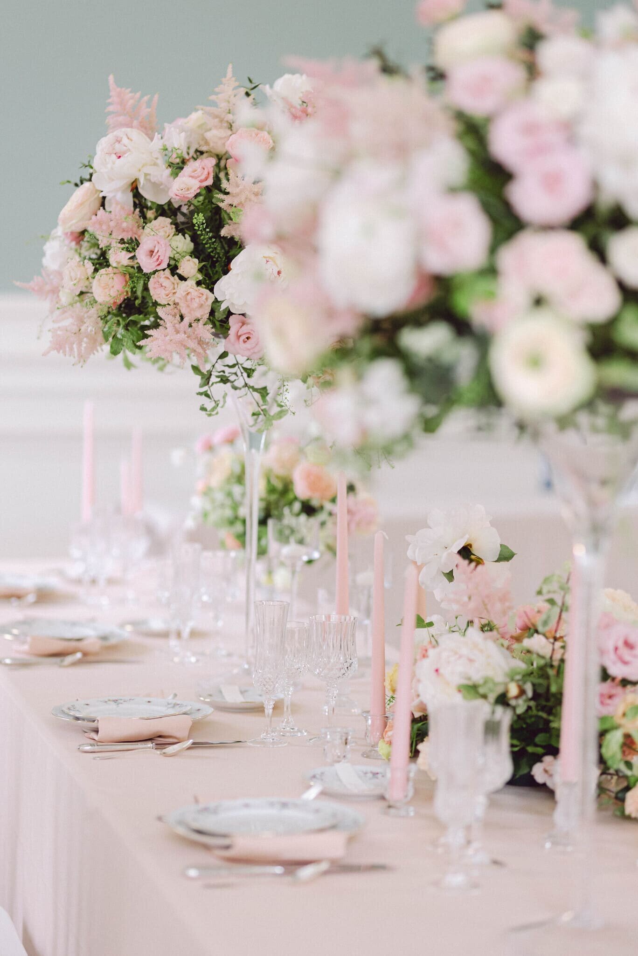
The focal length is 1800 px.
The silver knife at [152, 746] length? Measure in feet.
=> 0.8 feet
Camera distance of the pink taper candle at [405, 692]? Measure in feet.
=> 7.5 feet
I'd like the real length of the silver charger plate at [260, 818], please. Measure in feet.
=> 0.8 feet
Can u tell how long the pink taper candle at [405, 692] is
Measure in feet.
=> 1.0 feet
